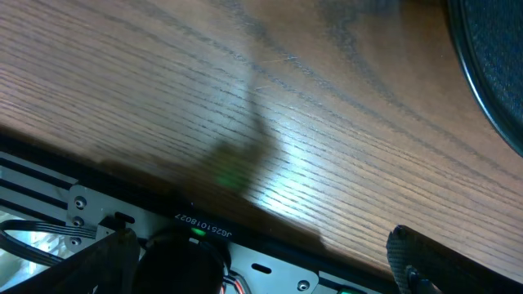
[request] Are my fingertips within 0.095 m of the pebbled round black tray at 485,20? (yes/no)
[reply] no
